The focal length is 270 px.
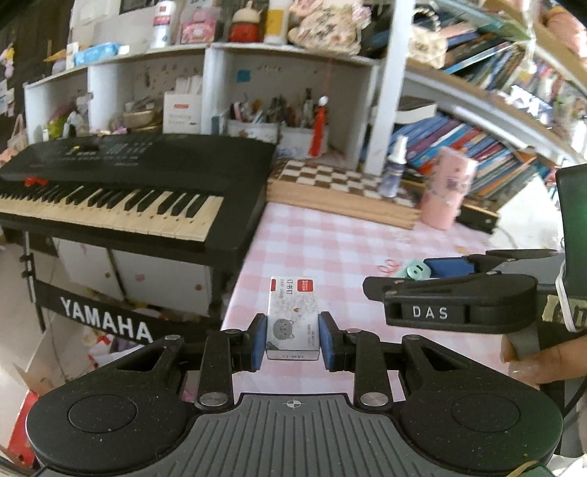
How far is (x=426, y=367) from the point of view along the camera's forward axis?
70 mm

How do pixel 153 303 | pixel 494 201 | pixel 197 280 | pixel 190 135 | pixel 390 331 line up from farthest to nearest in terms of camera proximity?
pixel 153 303
pixel 197 280
pixel 494 201
pixel 190 135
pixel 390 331

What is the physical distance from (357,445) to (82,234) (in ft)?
1.60

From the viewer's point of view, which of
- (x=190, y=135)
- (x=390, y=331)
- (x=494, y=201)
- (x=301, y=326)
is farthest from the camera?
(x=494, y=201)

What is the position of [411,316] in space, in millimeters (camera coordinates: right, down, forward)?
(65, 35, 141)

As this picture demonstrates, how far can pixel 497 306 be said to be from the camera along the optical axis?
0.357ft

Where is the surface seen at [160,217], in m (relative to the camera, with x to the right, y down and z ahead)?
(-0.205, -0.053, 0.379)

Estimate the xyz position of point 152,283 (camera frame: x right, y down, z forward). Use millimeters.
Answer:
(-528, 112, 915)

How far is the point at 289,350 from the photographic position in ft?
0.42

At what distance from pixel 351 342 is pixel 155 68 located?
997 millimetres

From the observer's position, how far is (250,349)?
9.6 centimetres

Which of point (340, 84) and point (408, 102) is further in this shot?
point (340, 84)

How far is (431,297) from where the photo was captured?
13.1 centimetres

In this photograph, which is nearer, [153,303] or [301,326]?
[301,326]

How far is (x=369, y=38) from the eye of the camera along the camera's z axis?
44.4 centimetres

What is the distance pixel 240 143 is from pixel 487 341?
0.58 meters

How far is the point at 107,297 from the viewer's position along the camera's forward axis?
96.1 cm

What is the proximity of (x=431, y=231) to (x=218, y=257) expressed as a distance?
0.40 m

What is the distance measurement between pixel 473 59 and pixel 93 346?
1.38 m

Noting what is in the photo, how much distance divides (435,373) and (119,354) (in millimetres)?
902

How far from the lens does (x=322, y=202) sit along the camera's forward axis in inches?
18.70

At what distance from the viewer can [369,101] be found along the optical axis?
535 millimetres

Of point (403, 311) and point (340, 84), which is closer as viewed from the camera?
point (403, 311)
